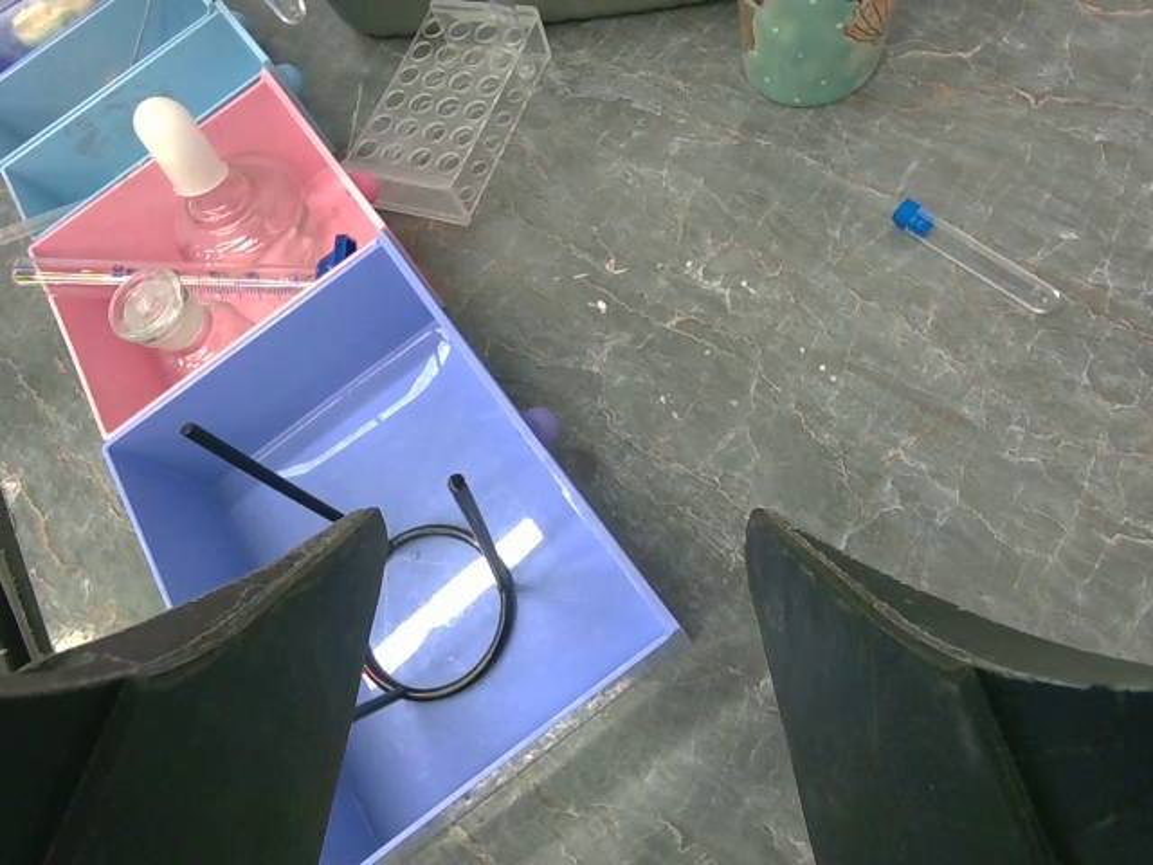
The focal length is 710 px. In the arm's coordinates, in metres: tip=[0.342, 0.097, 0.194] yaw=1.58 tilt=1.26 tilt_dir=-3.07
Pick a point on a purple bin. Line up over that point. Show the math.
Purple bin: at (357, 395)
Where the gripper would land: (649, 630)
Gap right in the image: about -0.154 m
Gap up in the image: about 0.129 m
Image right, in the arm's axes = (cos(yaw), sin(yaw)) = (cos(1.58), sin(1.58)) = (-0.009, 1.000)
Image up, in the arm's axes = (-sin(yaw), cos(yaw)) = (-1.000, -0.009)
Move = gap right * image right + gap up * image up = -0.154 * (-0.009, 1.000) + 0.129 * (-1.000, -0.009) = (-0.128, -0.155) m
Target = tip + move = (0.342, 0.097) + (-0.128, -0.155) = (0.214, -0.058) m
Length of the move = sqrt((-0.128)^2 + (-0.155)^2) = 0.201 m
Lined up before moving (within 0.02 m)? 0.201 >= 0.02, so no
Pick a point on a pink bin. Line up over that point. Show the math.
Pink bin: at (127, 226)
Where the gripper would land: (649, 630)
Gap right in the image: about -0.286 m
Gap up in the image: about 0.230 m
Image right, in the arm's axes = (cos(yaw), sin(yaw)) = (cos(1.58), sin(1.58)) = (-0.009, 1.000)
Image up, in the arm's axes = (-sin(yaw), cos(yaw)) = (-1.000, -0.009)
Move = gap right * image right + gap up * image up = -0.286 * (-0.009, 1.000) + 0.230 * (-1.000, -0.009) = (-0.227, -0.288) m
Target = tip + move = (0.342, 0.097) + (-0.227, -0.288) = (0.115, -0.191) m
Length of the move = sqrt((-0.227)^2 + (-0.288)^2) = 0.367 m
Lined up before moving (within 0.02 m)? 0.367 >= 0.02, so no
